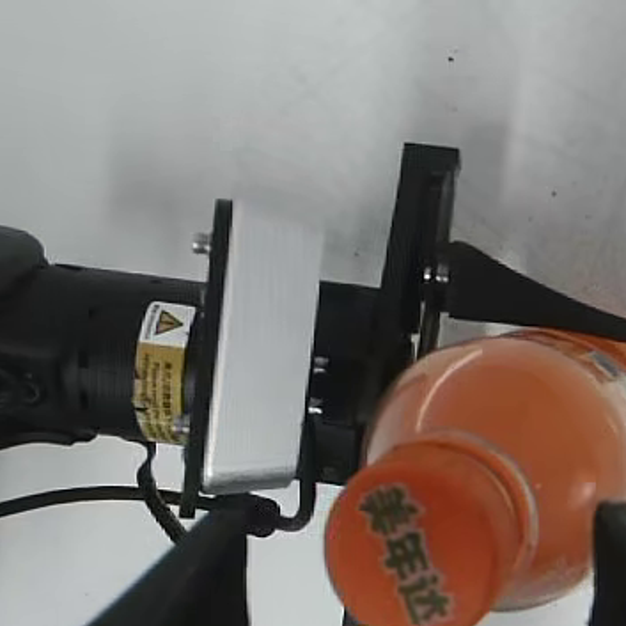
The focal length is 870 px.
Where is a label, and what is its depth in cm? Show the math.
Location: (164, 337)
Edge pixels: (158, 441), (167, 304)
Apparent size = √((167 - 158)² + (441 - 304)²) = 137 px
True size ≈ 4.7 cm
Distance = focal length × true size / apparent size = 870 × 4.7 / 137 = 29.8 cm
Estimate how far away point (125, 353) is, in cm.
28.1
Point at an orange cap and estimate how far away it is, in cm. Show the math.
Location: (428, 531)
Edge pixels: (341, 597), (515, 484)
Apparent size = √((515 - 341)² + (597 - 484)²) = 207 px
True size ≈ 3.3 cm
Distance = focal length × true size / apparent size = 870 × 3.3 / 207 = 13.9 cm
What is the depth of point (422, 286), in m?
0.283
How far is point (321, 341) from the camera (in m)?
0.264
